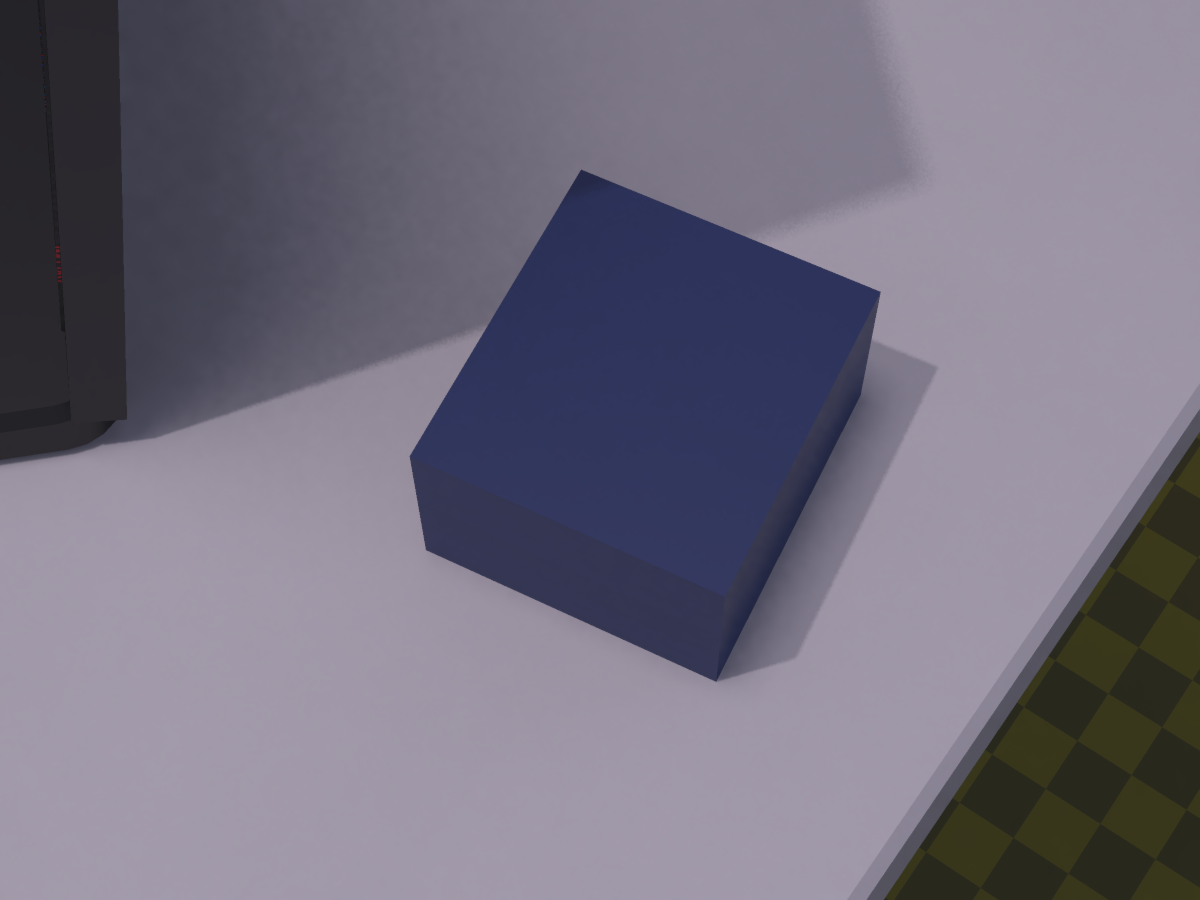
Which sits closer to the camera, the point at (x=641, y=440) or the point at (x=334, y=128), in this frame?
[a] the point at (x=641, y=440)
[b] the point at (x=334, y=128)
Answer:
a
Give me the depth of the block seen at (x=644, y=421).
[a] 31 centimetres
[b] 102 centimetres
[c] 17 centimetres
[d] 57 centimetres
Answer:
a
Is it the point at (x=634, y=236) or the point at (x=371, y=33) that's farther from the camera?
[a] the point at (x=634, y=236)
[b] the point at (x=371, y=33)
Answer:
b
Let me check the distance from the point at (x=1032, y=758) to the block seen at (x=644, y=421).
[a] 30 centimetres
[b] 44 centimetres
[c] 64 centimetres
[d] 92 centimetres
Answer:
d
